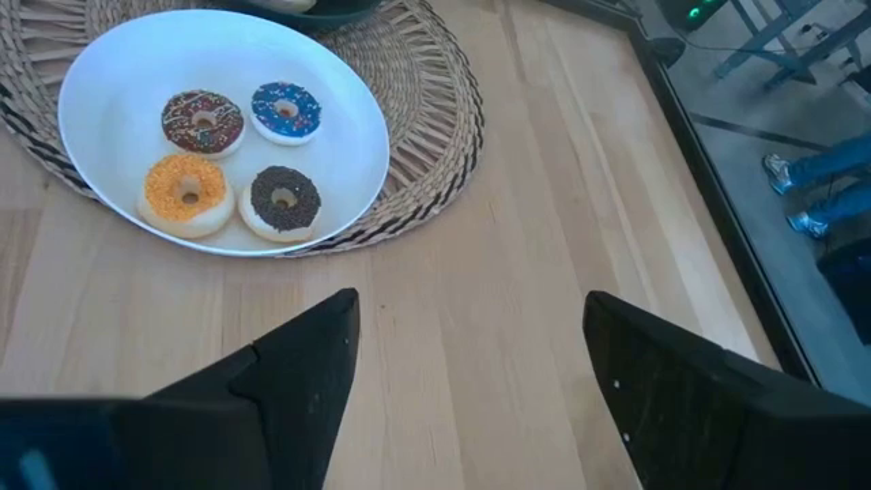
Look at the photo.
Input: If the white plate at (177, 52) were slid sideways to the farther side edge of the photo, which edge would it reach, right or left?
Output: Right
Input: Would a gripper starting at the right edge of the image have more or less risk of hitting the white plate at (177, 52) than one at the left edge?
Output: Less
